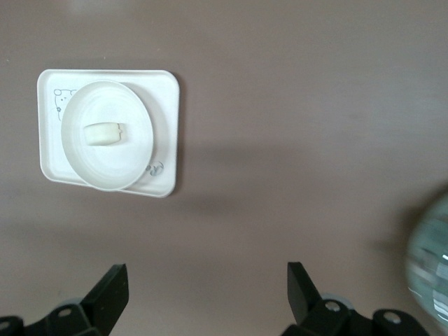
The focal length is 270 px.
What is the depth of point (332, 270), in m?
0.430
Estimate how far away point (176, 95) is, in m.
0.461
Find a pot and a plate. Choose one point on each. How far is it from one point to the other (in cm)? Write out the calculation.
Pot: at (430, 266), depth: about 30.9 cm
Plate: at (105, 166), depth: about 52.3 cm
Offset across the image: about 48.3 cm
Depth offset = 52.3 - 30.9 = 21.4 cm
Straight-line distance = sqrt(offset across the image^2 + depth offset^2) = sqrt(48.3^2 + 21.4^2) = 52.8 cm
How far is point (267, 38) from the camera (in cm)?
41.2
